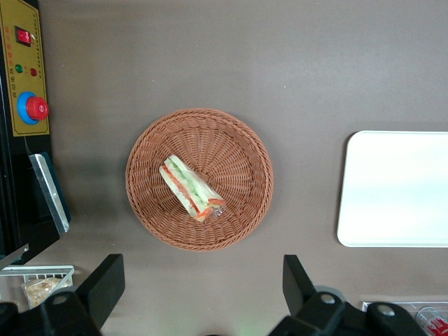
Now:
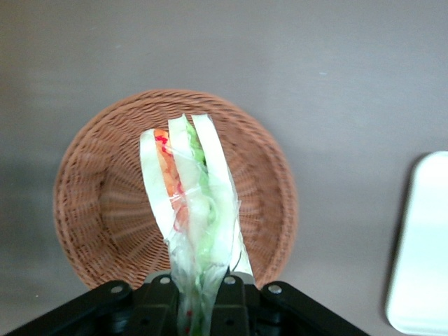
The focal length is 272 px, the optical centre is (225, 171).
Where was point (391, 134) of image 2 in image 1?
[331, 121]
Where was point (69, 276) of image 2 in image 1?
[133, 229]
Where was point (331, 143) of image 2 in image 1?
[293, 131]
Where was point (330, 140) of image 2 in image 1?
[293, 129]
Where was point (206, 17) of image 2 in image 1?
[207, 57]
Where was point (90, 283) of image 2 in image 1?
[152, 230]
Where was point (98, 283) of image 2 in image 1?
[156, 229]
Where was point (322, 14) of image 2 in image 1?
[281, 49]
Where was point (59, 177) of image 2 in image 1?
[128, 166]
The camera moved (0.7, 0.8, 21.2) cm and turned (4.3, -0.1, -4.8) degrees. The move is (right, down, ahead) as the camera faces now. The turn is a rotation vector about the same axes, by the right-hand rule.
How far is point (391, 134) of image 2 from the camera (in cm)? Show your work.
Same point in image 1: (331, 121)
Lens distortion: small
Corrected for the turn = (331, 121) rotated by (-4.3, 0.1, 4.8) degrees = (333, 151)
Disparity in x = 333 - 391 = -58 px
Pixels from centre = 333 - 225 = 108 px
Depth = (focal length * move right - pixels from centre * move ahead) / disparity = (272 * 0.7 - 108 * 21.2) / (-58) = (190.4 - 2289.6) / (-58) = -2099.2 / (-58) = 36.2 cm
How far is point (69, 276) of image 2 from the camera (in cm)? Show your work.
Same point in image 1: (133, 229)
Lens distortion: small
Corrected for the turn = (133, 229) rotated by (-4.3, 0.1, 4.8) degrees = (126, 243)
Disparity in x = 126 - 69 = 57 px
Pixels from centre = 126 - 225 = -99 px
Depth = (focal length * move right - pixels from centre * move ahead) / disparity = (272 * 0.7 - (-99) * 21.2) / 57 = (190.4 - (-2098.8)) / 57 = 2289.2 / 57 = 40.2 cm
